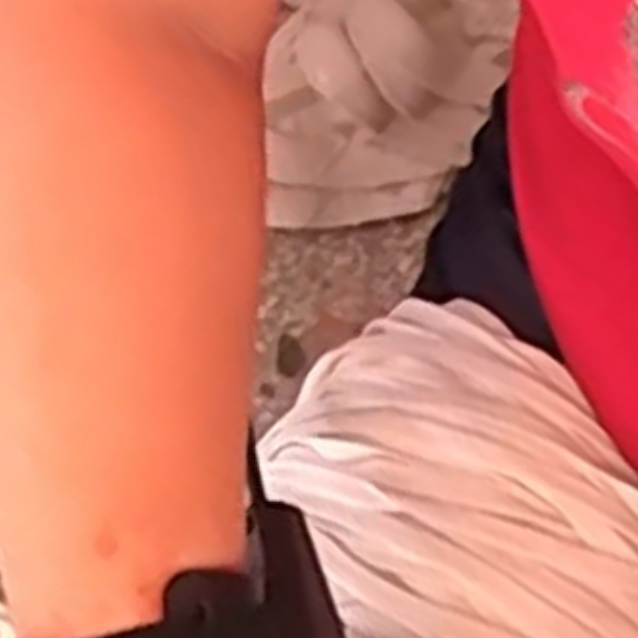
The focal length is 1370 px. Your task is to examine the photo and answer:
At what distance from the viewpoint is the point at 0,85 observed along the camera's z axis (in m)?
0.290

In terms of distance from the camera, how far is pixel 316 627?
34.5cm

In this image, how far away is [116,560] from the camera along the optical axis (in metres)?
0.282

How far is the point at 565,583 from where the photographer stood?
38.4 centimetres

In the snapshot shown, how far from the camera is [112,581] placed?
0.281m

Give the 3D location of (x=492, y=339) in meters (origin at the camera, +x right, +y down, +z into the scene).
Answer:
(0.055, 0.006, 0.428)

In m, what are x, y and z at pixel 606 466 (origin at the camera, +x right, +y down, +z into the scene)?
(0.085, 0.043, 0.403)

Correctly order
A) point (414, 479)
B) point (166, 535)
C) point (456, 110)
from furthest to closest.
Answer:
point (456, 110)
point (414, 479)
point (166, 535)

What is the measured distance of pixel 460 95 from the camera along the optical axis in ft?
3.078

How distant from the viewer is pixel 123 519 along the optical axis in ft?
0.932

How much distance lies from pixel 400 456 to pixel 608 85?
19.4 centimetres

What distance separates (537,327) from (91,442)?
186 millimetres

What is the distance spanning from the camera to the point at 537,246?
0.423 m

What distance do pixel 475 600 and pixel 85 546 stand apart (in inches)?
5.45

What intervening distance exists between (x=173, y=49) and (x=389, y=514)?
164 mm

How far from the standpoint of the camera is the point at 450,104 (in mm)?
938

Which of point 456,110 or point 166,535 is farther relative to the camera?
point 456,110

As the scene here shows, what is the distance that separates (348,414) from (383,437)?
0.017 meters

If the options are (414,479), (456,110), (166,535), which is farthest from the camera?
(456,110)

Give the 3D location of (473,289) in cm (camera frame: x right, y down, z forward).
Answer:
(5.1, -1.0, 44.5)

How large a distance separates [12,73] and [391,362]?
7.04 inches
